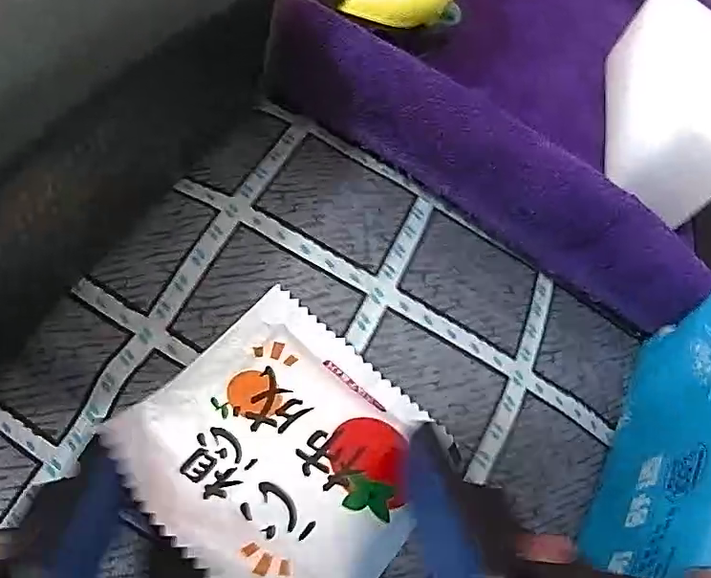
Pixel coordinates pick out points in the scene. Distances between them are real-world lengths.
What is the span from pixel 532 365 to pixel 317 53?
99 millimetres

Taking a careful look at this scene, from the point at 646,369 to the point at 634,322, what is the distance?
1.5cm

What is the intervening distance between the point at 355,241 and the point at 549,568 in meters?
0.100

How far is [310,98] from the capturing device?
0.157m

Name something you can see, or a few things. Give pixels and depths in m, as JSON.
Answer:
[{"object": "sachet", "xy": [290, 464], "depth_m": 0.114}]

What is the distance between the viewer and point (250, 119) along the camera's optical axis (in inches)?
6.36

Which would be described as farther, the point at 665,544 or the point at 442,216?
the point at 442,216

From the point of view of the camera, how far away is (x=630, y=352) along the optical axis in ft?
0.541

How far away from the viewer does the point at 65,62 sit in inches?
3.29

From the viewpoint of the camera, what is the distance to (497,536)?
79 millimetres

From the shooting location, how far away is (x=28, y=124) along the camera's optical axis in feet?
0.263

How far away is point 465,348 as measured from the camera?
14.9cm

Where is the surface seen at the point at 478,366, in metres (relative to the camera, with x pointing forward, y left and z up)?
(0.147, -0.032, -0.020)

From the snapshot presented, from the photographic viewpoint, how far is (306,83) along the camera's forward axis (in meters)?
0.153

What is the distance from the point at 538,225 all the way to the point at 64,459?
0.129 metres

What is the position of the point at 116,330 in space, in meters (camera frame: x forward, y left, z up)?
(0.126, 0.054, -0.010)

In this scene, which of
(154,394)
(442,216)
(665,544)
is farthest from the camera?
(442,216)
